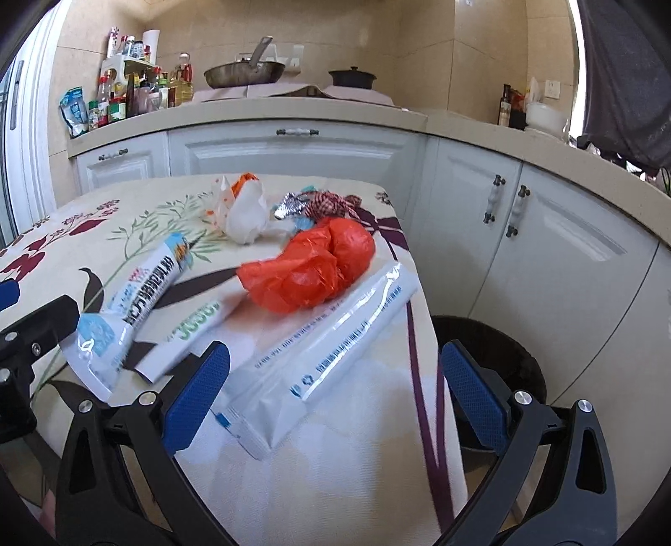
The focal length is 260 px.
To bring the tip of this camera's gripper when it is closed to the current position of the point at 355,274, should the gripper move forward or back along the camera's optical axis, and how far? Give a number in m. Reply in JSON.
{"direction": "forward", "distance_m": 0.039}

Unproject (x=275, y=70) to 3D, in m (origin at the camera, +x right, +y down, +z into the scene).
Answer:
(-0.219, -0.718, 0.705)

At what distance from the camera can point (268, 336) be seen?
140 millimetres

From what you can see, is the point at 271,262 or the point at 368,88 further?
the point at 368,88

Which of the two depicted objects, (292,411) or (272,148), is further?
(272,148)

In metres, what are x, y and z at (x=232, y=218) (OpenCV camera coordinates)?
(-0.091, -0.046, 0.211)

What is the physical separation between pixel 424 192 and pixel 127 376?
868 millimetres

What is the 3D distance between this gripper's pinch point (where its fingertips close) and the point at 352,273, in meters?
0.05

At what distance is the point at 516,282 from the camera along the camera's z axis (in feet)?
1.52

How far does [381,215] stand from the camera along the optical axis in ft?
1.05

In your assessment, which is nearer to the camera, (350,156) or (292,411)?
(292,411)

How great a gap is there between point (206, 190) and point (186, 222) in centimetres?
14.0

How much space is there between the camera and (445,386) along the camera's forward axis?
0.12 m

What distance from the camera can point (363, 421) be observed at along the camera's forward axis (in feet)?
0.33

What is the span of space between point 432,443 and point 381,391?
0.04m

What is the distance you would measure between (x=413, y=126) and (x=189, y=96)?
2.832 ft

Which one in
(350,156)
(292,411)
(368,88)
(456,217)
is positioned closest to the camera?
(292,411)

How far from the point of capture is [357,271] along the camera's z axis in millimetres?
169

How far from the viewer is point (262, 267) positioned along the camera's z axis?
0.13m

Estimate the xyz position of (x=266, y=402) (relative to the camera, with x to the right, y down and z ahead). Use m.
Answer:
(-0.031, 0.059, 0.103)

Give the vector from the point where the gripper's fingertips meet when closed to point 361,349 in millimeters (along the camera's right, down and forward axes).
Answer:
(12, 3, -2)

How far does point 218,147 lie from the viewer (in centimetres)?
62.1

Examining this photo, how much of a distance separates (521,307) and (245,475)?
574 millimetres

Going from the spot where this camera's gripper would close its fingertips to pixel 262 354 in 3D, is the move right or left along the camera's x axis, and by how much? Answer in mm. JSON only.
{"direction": "left", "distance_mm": 40}

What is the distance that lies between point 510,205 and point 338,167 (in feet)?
1.62

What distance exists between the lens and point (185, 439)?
0.06m

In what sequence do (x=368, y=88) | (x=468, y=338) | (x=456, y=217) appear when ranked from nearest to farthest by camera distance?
1. (x=468, y=338)
2. (x=456, y=217)
3. (x=368, y=88)
